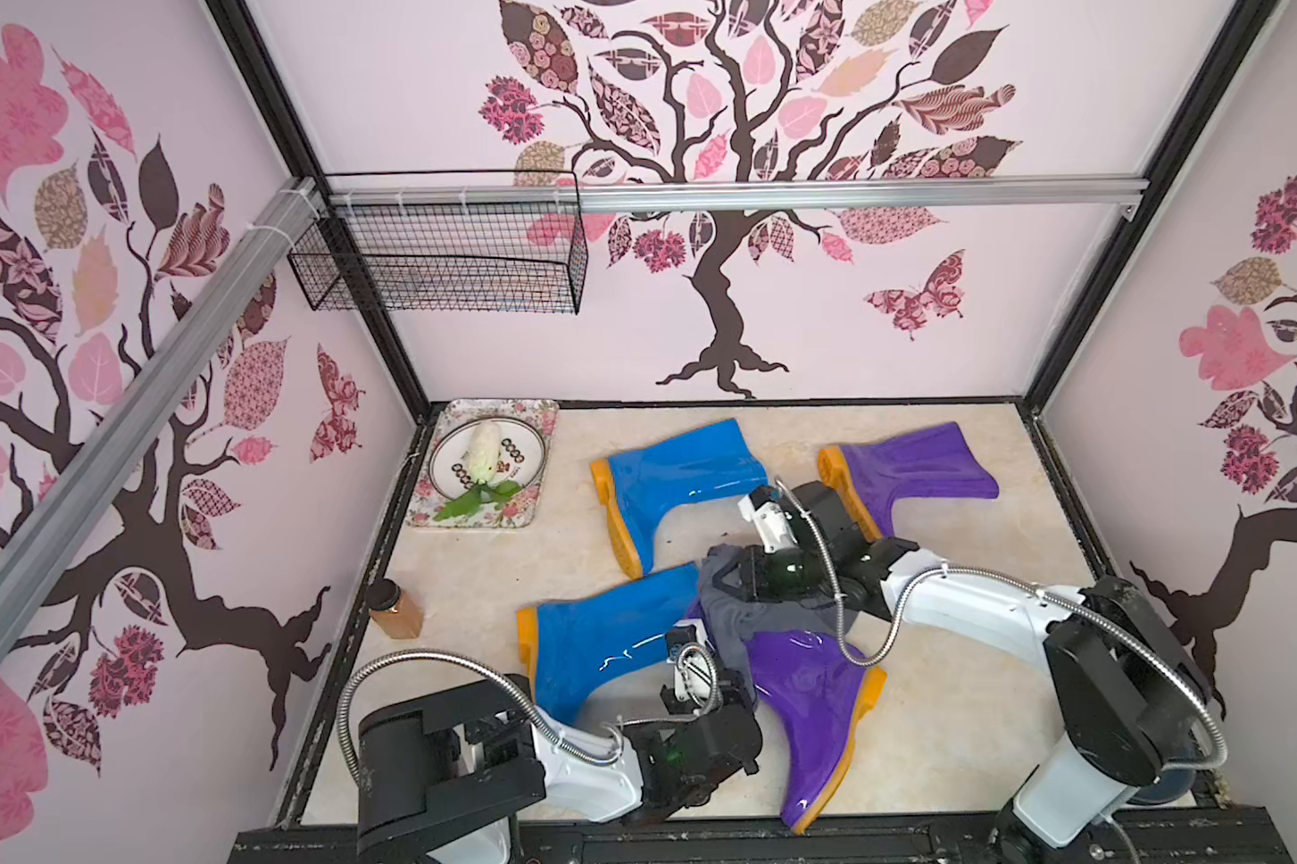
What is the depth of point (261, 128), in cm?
83.2
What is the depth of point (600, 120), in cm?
87.8
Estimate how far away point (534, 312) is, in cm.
88.9
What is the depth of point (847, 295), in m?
1.115
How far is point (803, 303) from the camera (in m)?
1.126
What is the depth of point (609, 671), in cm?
87.1
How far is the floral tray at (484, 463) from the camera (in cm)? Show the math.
Edges: (421, 463), (547, 463)
Actual size ≈ 21.5 cm
Apparent size = 547 − 421 = 126 px
Focal length ≈ 650 px
Distance from the camera = focal length × actual size ÷ apparent size = 650 × 21.5 ÷ 126 = 110.9 cm
